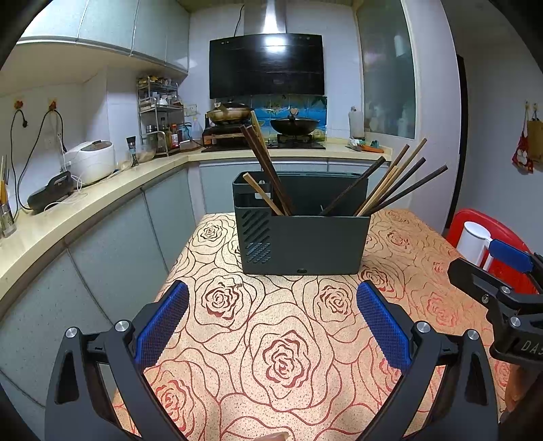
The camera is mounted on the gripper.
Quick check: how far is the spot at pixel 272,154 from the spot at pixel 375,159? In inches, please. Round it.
23 in
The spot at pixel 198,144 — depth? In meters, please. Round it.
1.37 m
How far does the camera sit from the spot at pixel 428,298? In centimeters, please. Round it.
27 cm
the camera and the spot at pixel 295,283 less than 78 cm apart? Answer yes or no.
yes
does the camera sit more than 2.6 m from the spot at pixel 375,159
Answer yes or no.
no
